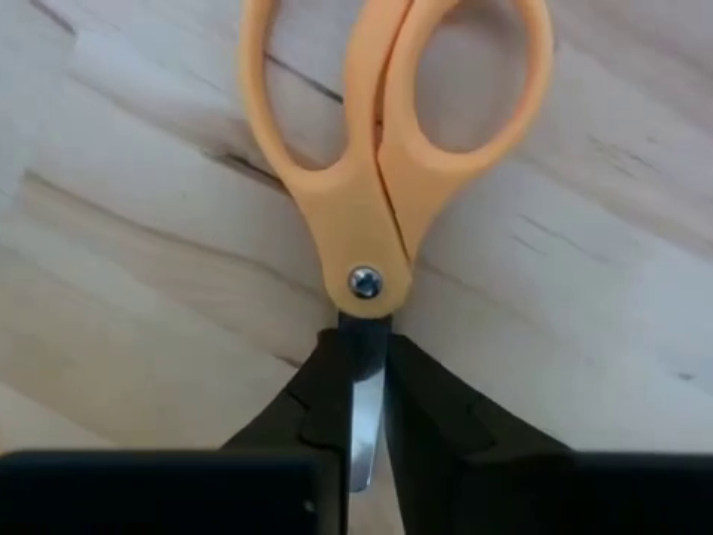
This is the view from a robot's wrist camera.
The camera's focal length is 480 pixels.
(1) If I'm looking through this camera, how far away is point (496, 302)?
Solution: 3.9 in
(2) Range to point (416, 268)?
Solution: 3.8 in
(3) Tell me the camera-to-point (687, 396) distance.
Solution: 4.1 in
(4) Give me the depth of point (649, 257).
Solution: 3.8 in
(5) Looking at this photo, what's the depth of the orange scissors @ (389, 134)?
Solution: 3.2 in
